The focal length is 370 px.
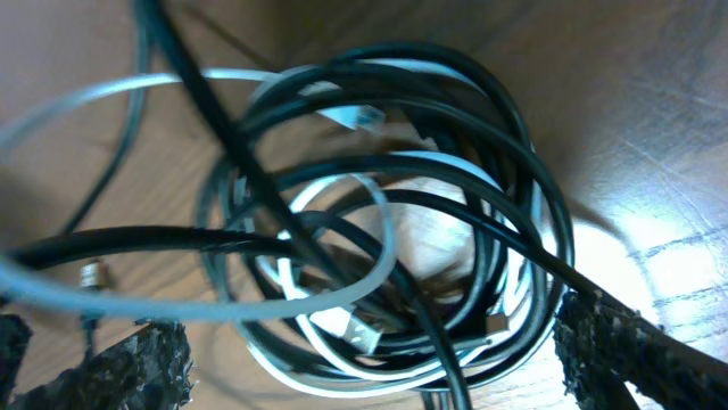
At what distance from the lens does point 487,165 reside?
0.365ft

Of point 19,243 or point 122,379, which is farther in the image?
point 19,243

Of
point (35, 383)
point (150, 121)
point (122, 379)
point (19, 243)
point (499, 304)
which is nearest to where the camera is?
point (122, 379)

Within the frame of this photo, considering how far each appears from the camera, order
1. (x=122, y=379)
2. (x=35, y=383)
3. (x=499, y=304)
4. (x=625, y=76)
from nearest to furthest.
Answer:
(x=122, y=379), (x=625, y=76), (x=499, y=304), (x=35, y=383)

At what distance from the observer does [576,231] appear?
0.11 meters

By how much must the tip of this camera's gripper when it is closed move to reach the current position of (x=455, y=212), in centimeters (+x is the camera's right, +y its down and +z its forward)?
(2.9, -3.2, 1.6)

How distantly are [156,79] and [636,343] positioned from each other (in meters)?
0.17

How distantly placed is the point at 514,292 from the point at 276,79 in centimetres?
10.7

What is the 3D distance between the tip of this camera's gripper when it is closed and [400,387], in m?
0.06

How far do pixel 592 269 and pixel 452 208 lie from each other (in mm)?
50

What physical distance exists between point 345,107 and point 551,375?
124 mm

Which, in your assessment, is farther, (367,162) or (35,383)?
(35,383)

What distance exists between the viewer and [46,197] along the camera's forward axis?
0.637 ft

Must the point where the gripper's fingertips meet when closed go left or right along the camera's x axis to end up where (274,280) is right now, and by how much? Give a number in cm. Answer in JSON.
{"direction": "left", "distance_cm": 3.3}

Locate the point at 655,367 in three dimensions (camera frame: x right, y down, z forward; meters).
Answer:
(0.051, 0.028, 0.063)

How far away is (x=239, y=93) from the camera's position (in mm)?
132

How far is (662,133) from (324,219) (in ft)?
0.33

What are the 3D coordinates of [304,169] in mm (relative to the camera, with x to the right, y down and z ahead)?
(-18, -11, 118)

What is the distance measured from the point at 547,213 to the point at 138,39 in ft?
0.51

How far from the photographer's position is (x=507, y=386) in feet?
0.48

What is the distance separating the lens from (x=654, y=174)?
3.97 inches

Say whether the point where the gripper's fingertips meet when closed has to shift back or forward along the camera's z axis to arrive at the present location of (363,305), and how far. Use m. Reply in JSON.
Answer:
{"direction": "forward", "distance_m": 0.033}

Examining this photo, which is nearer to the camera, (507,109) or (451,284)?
(507,109)

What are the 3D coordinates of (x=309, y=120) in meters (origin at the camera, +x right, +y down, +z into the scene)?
(-0.017, -0.029, 0.127)

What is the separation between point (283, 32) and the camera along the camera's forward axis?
11.8cm

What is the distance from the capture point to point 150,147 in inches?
6.15

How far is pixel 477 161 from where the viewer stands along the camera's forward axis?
0.11 meters
